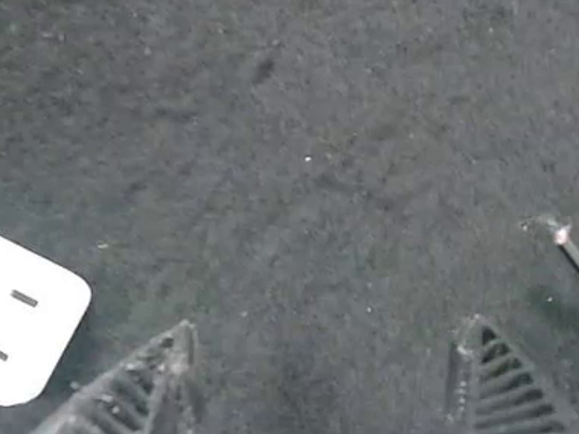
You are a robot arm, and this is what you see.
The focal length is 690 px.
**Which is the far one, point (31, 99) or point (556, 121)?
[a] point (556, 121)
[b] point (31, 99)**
[a]

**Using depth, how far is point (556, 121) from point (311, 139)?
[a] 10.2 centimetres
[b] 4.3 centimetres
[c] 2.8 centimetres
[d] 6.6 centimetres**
[d]

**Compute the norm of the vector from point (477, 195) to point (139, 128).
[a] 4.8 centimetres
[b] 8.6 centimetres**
[b]

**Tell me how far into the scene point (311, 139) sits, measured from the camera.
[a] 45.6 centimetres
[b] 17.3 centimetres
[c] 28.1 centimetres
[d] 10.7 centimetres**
[b]

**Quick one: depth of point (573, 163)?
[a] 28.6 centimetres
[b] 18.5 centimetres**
[b]

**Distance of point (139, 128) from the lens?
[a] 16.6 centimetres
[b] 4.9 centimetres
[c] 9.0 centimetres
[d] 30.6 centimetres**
[a]

